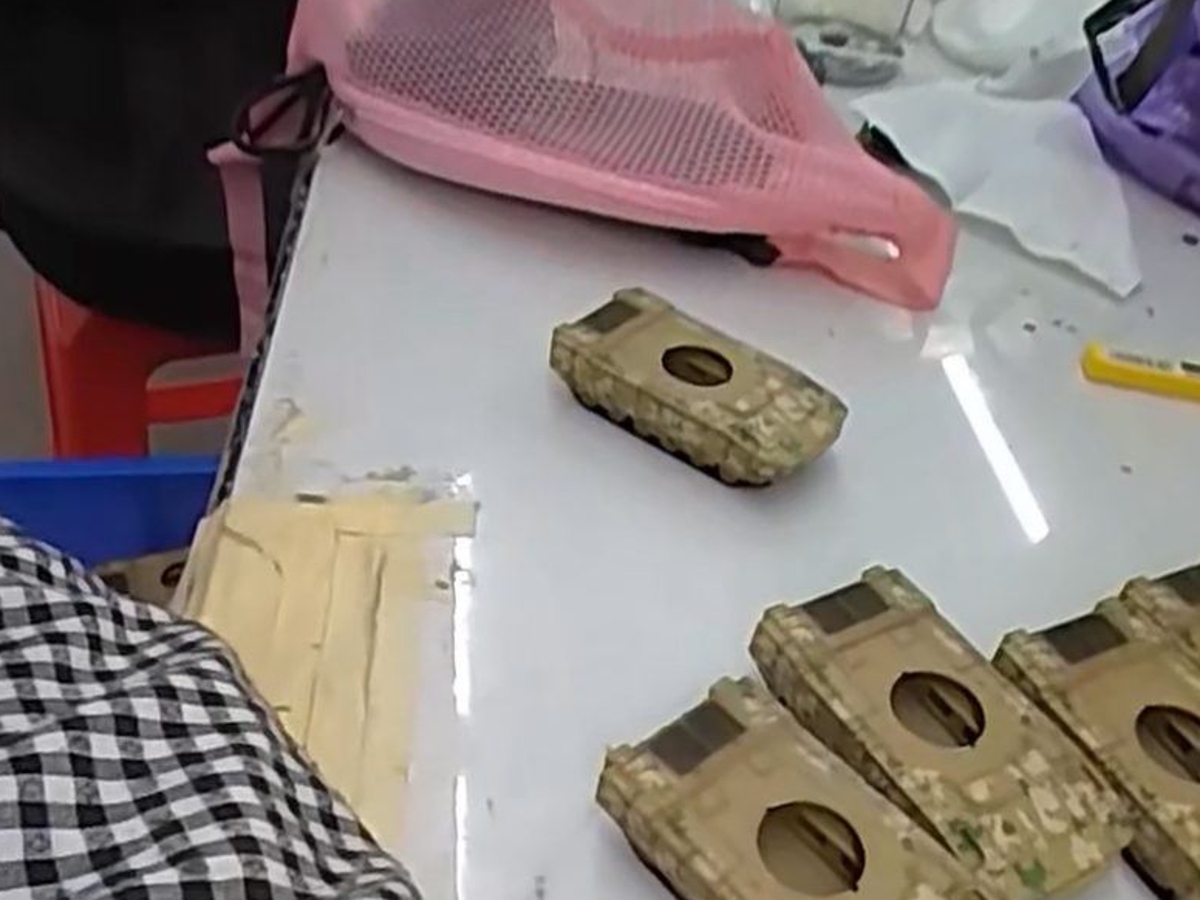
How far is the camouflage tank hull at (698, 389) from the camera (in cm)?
40.0
